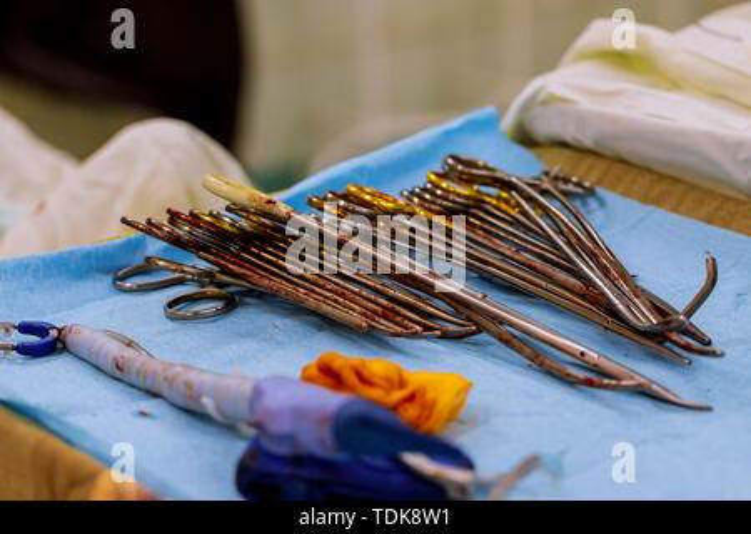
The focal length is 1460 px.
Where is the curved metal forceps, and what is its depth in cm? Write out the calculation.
Pixel: (469, 306)
Edges: (209, 176), (705, 406)
Size in the image = √((705 - 209)² + (406 - 176)²) = 547 px
True size ≈ 23.7 cm
Distance = focal length · true size / size in the image = 1460 · 23.7 / 547 = 63.3 cm
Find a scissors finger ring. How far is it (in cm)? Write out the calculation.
Pixel: (144, 284)
Edges: (112, 279), (184, 277)
Size in the image = √((184 - 112)² + (279 - 277)²) = 72 px
True size ≈ 3.4 cm
Distance = focal length · true size / size in the image = 1460 · 3.4 / 72 = 68.9 cm
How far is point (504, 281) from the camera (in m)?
0.671
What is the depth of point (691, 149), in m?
0.766
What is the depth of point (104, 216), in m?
0.872
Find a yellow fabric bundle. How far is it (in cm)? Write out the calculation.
Pixel: (394, 387)
Edges: (306, 366), (463, 406)
Size in the image = √((463 - 306)² + (406 - 366)²) = 162 px
True size ≈ 6.2 cm
Distance = focal length · true size / size in the image = 1460 · 6.2 / 162 = 55.9 cm
